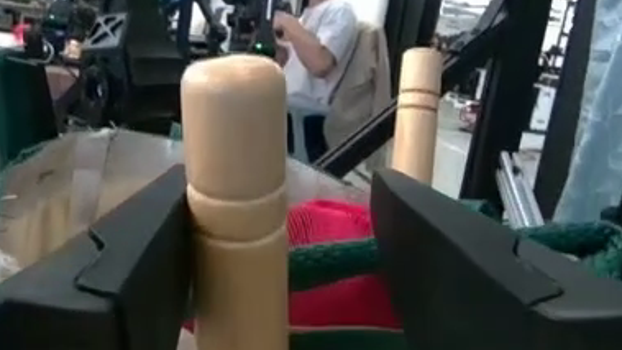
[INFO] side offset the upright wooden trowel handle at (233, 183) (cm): 1 left
